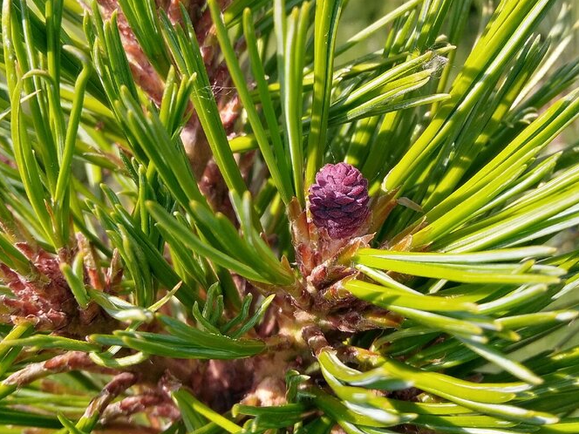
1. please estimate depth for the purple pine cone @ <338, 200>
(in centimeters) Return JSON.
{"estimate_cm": 22}
